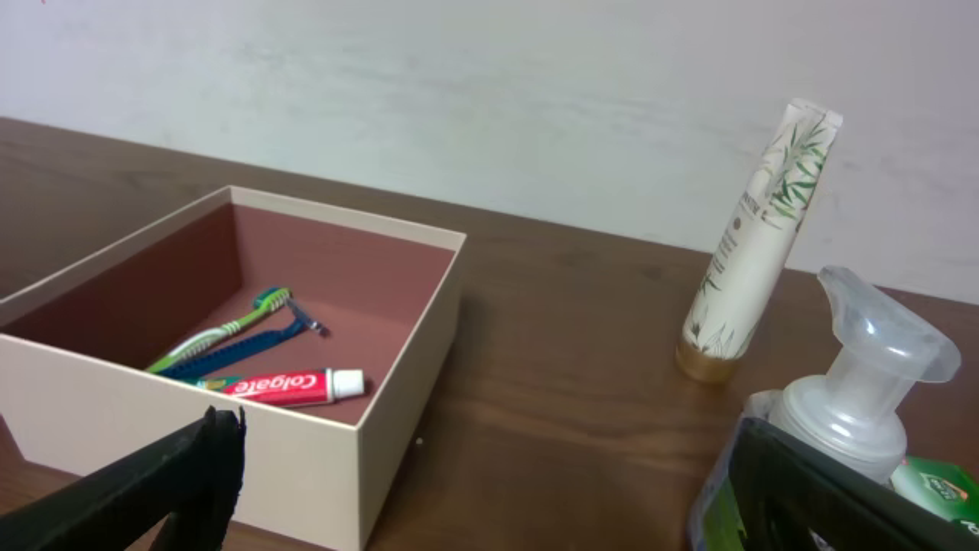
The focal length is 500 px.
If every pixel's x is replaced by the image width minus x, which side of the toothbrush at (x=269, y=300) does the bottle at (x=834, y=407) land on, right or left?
left

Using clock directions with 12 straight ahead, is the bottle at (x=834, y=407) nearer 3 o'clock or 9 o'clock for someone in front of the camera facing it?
9 o'clock

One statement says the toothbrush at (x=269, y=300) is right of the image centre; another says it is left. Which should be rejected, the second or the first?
the first

